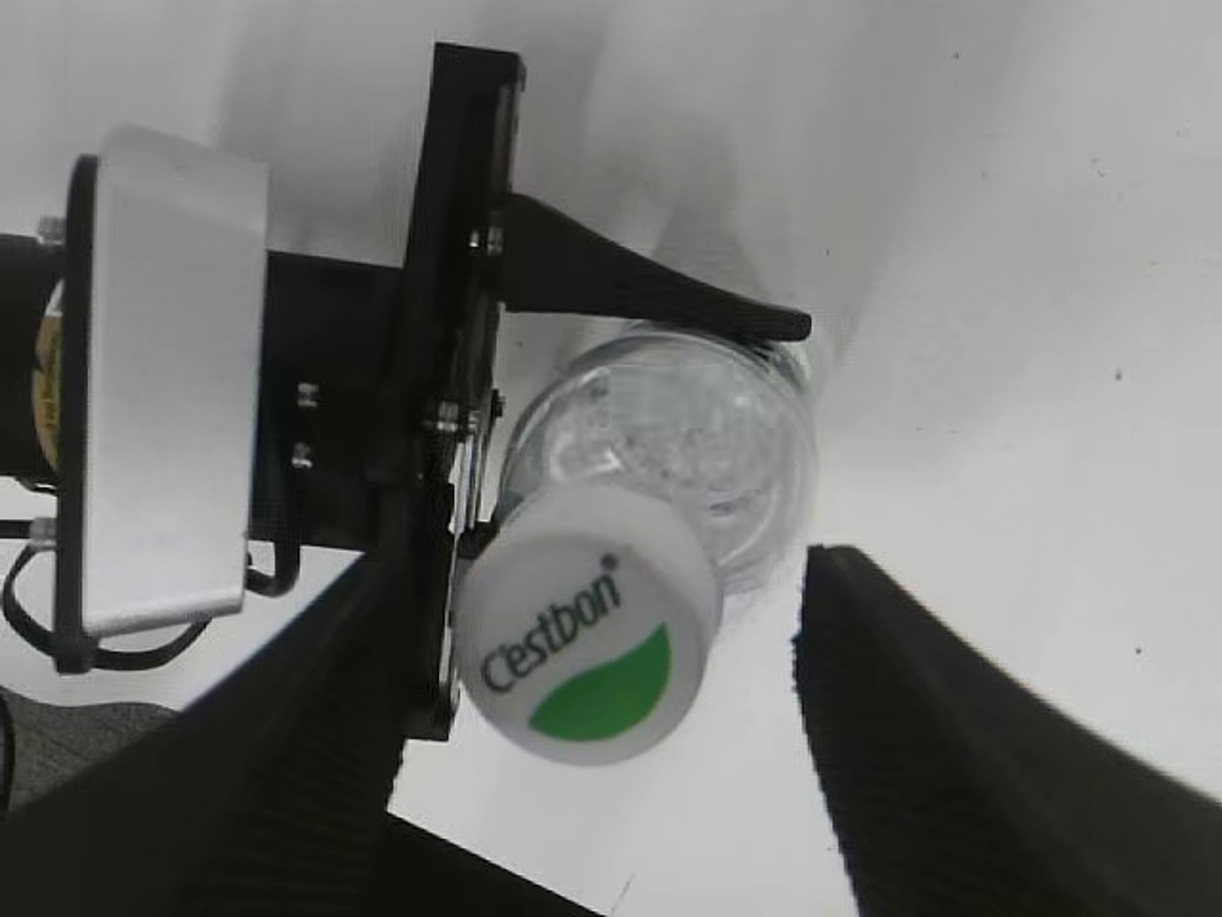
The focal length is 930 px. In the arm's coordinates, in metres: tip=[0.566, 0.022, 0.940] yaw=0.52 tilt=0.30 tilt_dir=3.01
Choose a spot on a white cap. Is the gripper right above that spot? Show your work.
White cap: pixel (587, 610)
Going straight down, the gripper lands at: (606, 619)
Offset right in the image: about -0.001 m
Offset up in the image: about 0.005 m
Image right, in the arm's axes = (cos(yaw), sin(yaw)) = (cos(0.52), sin(0.52)) = (0.868, 0.497)
Image up, in the arm's axes = (-sin(yaw), cos(yaw)) = (-0.497, 0.868)
Move = offset right * image right + offset up * image up = -0.001 * (0.868, 0.497) + 0.005 * (-0.497, 0.868) = (-0.003, 0.004) m
New position = tip + move = (0.566, 0.022) + (-0.003, 0.004) = (0.563, 0.026) m
Distance to move = sqrt((-0.003)^2 + 0.004^2) = 0.005 m
Lined up (within 0.02 m)? 0.005 < 0.02, so yes
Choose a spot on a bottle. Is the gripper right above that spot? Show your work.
Bottle: pixel (659, 469)
Going straight down, the gripper lands at: (606, 619)
Offset right in the image: about -0.002 m
Offset up in the image: about 0.005 m
Image right, in the arm's axes = (cos(yaw), sin(yaw)) = (cos(0.52), sin(0.52)) = (0.868, 0.497)
Image up, in the arm's axes = (-sin(yaw), cos(yaw)) = (-0.497, 0.868)
Move = offset right * image right + offset up * image up = -0.002 * (0.868, 0.497) + 0.005 * (-0.497, 0.868) = (-0.004, 0.003) m
New position = tip + move = (0.566, 0.022) + (-0.004, 0.003) = (0.562, 0.025) m
Distance to move = sqrt((-0.004)^2 + 0.003^2) = 0.005 m
Lined up (within 0.02 m)? 0.005 < 0.02, so yes
